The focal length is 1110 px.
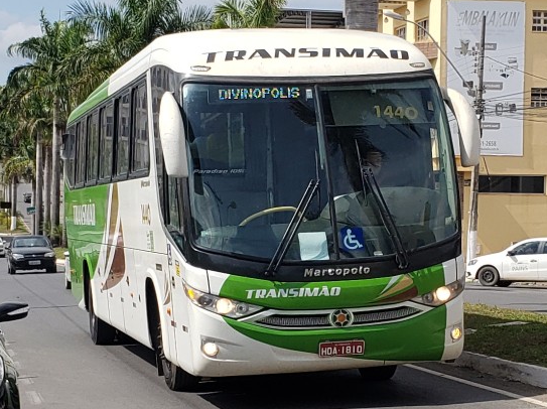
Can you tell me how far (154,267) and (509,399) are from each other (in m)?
3.89

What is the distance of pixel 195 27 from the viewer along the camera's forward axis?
131ft

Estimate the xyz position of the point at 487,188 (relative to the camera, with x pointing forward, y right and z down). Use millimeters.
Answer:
(50138, 9634, -705)

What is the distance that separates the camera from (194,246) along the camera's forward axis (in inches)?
398

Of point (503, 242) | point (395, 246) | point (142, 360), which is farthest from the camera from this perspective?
point (503, 242)

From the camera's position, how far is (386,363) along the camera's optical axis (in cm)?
1031

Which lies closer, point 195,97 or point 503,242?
point 195,97

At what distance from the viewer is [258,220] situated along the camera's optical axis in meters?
10.1

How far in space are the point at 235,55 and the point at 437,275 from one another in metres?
2.87

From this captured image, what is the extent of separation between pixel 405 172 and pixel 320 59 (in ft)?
4.53

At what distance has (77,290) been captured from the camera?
18691 mm

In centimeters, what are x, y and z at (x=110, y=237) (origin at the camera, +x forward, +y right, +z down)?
(1488, -218, 44)

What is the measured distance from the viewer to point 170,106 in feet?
33.7

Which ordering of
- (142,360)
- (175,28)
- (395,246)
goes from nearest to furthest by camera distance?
(395,246)
(142,360)
(175,28)

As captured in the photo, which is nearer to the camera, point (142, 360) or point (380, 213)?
point (380, 213)

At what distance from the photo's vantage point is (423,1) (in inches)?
2058

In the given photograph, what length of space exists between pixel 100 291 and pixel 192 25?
25.3m

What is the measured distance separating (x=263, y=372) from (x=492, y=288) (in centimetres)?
2279

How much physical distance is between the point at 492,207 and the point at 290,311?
4123 centimetres

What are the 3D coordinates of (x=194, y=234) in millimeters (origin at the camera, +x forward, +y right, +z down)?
(10169, -717, 271)

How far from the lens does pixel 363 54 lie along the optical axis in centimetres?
1098

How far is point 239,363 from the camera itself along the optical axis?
32.8ft

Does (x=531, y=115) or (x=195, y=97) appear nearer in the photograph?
(x=195, y=97)
